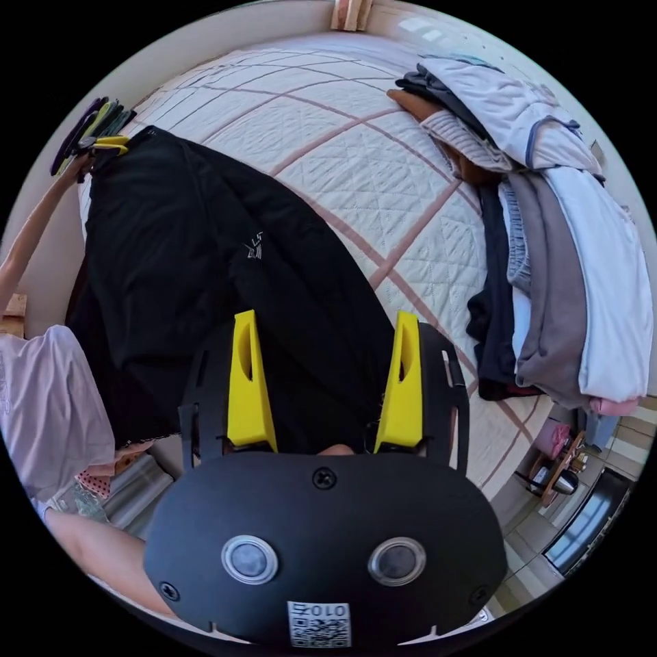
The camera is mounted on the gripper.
What is the depth value of pixel <445, 484>, in metres? A rough figure will do.
Answer:
about 0.04 metres
Taking depth into account, what's the distance between pixel <478, 402> and pixel <459, 257>, in metres? A rough figure will do.
Answer:
about 0.18 metres
Estimate the distance from the camera to pixel <472, 328>. Measure in metres. A rough figure will do.
Answer:
about 0.19 metres
How far is pixel <465, 233> from where the picture was taken, in metres? A rough figure will do.
Answer:
about 0.19 metres
What distance separates pixel <459, 257> from the camera, in metres? A rough figure will do.
Answer:
about 0.19 metres
How far is pixel <461, 346> from where the picture was taken, in metres? A rough figure will do.
Answer:
about 0.19 metres
Give me the depth of pixel <391, 237>. Measure in metres. A rough figure will do.
Answer:
about 0.18 metres
